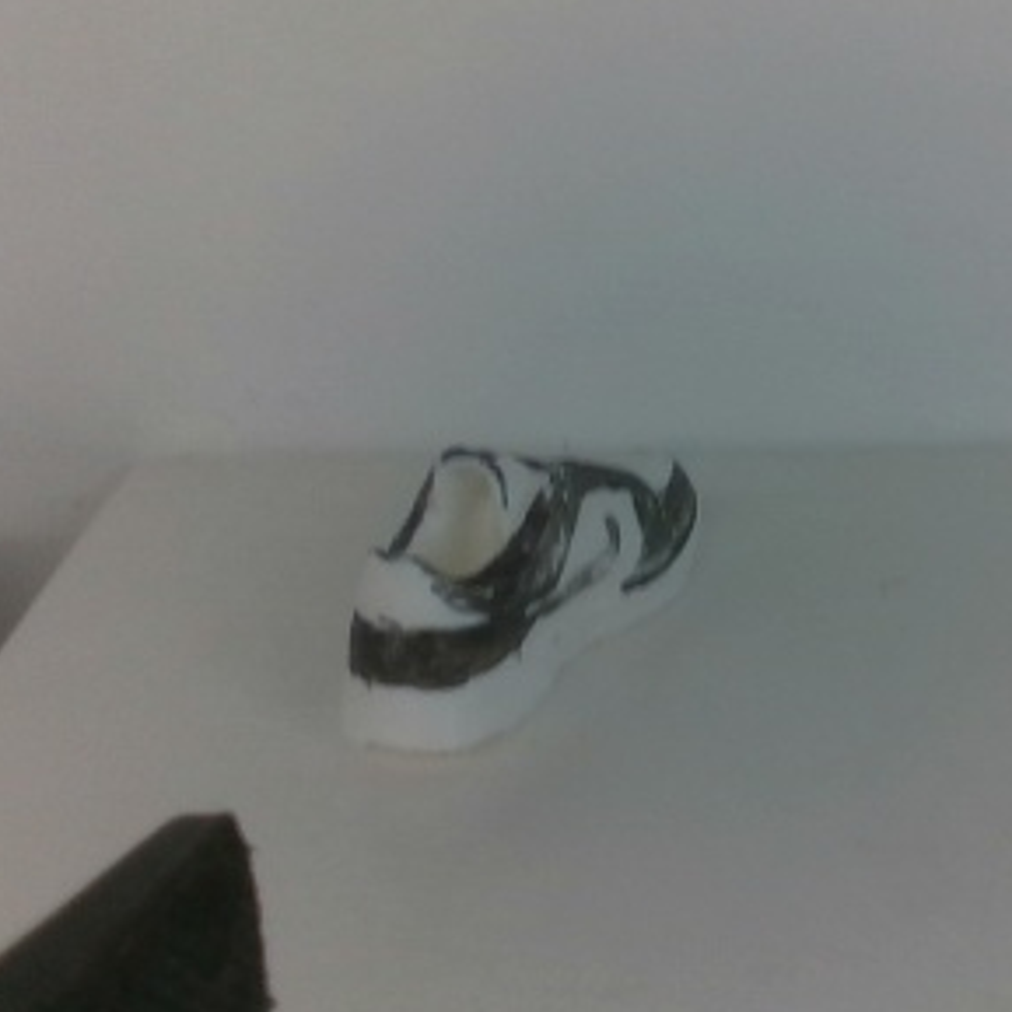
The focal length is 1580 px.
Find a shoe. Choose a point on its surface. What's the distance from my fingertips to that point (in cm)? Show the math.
Where the fingertips would meet: at (755, 914), depth ≈ 11.9 cm
Shoe: at (537, 555), depth ≈ 48.4 cm
Ahead = object depth − fingertip depth = 48.4 − 11.9 = 36.5 cm
Right of the fingertips ≈ -5.4 cm
Down from the fingertips ≈ -1.5 cm
Straight-line distance = √(ahead² + right² + down²) = √(36.5² + (-5.4)² + (-1.5)²) = 36.9 cm
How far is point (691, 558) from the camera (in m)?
0.591
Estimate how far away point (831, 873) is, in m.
0.421
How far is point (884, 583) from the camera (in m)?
0.576
